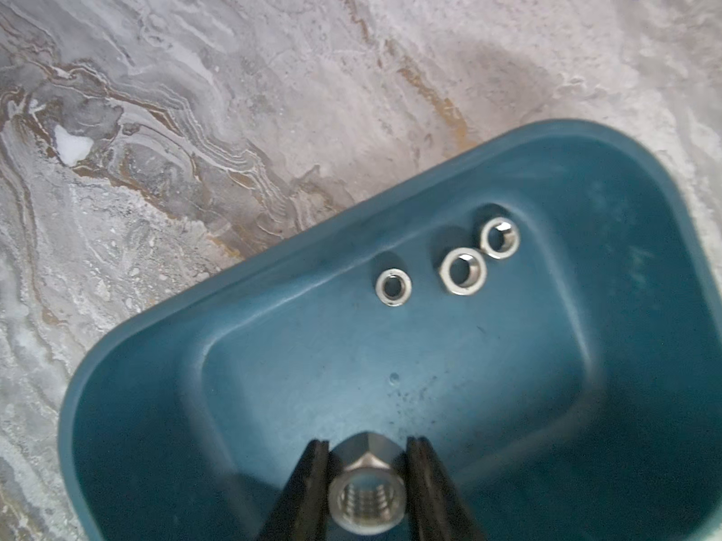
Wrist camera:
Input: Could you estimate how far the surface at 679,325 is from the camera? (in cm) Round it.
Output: Close to 12 cm.
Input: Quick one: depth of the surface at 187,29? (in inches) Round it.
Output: The camera is 7 in from the surface at 187,29.
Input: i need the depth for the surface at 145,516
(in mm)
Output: Roughly 131 mm.
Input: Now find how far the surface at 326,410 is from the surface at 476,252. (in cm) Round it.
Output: Somewhere around 12 cm.
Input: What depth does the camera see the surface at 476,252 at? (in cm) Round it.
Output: 16 cm, roughly.
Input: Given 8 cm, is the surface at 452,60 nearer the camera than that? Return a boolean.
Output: False
